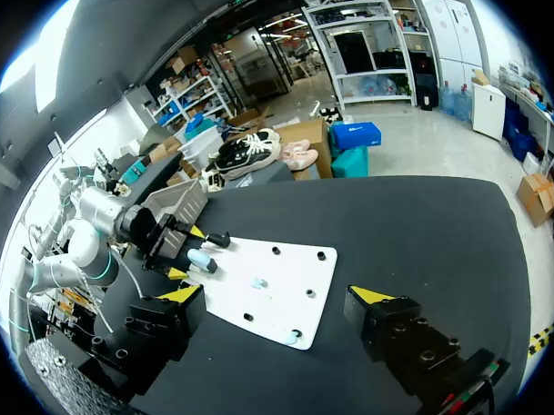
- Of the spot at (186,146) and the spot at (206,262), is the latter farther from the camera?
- Nope.
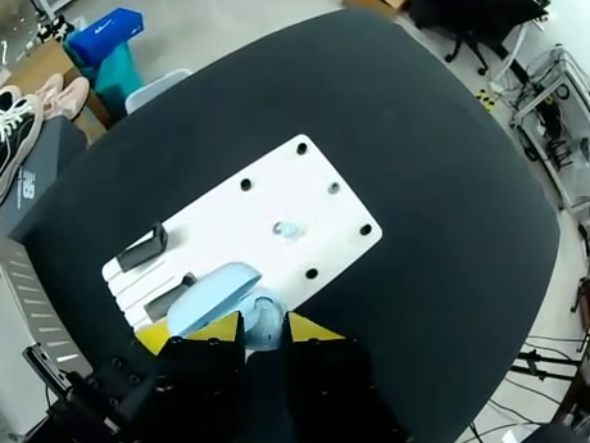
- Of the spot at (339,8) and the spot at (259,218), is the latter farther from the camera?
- Nope.
